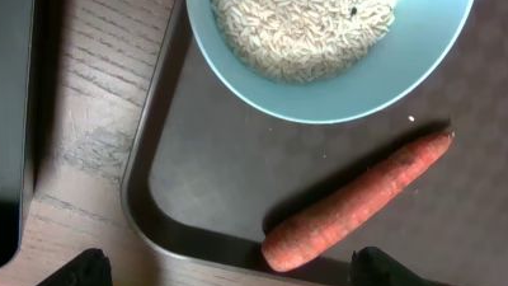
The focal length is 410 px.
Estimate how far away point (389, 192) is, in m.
0.24
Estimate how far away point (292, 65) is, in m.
0.20
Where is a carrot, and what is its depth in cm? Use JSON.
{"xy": [310, 231], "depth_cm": 24.2}
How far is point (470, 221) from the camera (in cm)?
28.1
